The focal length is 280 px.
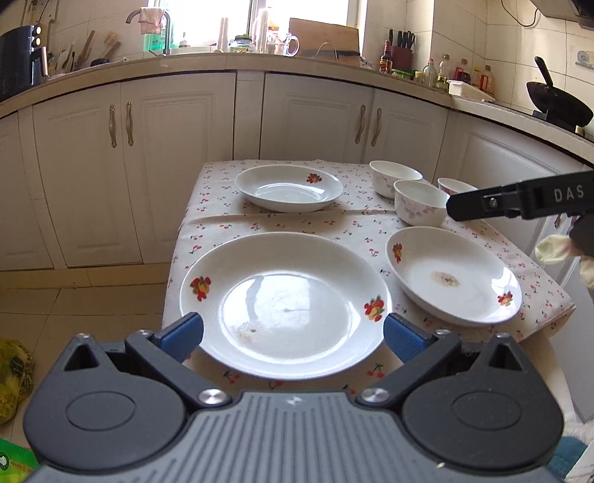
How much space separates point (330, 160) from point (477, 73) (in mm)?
1058

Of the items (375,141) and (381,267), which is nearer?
(381,267)

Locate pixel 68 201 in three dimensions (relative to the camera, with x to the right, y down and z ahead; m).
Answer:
(-0.821, -0.176, 0.746)

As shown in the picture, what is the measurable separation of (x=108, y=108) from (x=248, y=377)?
2.910 ft

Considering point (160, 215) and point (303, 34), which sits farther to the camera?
point (303, 34)

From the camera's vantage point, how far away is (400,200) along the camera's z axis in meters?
0.404

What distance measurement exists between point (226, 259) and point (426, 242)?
25.6 cm

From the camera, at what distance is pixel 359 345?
0.202 m

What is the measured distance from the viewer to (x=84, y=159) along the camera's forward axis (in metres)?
0.694

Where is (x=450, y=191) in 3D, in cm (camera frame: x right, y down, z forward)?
(29.1, -10.9, 44.8)

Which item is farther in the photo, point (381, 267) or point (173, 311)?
point (381, 267)

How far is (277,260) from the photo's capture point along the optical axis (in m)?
0.295

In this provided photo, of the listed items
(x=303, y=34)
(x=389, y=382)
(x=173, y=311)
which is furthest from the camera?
(x=303, y=34)

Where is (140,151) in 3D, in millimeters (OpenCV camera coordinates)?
(-495, -316, 752)

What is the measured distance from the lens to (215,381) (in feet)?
0.596

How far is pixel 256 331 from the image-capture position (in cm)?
22.2

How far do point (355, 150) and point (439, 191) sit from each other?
570 mm

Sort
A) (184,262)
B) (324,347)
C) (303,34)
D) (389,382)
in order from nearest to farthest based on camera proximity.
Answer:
(389,382)
(324,347)
(184,262)
(303,34)

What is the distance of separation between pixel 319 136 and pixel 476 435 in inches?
37.26

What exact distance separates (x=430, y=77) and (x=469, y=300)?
123.0 centimetres

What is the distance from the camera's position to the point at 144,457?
0.118ft

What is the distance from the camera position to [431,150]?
100.4 centimetres

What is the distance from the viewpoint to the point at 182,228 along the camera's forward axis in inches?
14.52
